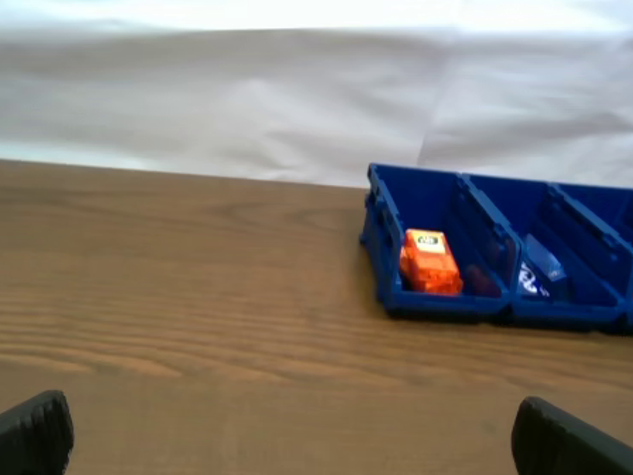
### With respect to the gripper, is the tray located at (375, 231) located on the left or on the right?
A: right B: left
A: right

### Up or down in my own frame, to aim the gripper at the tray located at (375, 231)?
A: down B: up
A: down

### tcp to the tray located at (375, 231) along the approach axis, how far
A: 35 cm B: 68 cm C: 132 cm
A: 35 cm

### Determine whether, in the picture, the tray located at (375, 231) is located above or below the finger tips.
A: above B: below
A: above

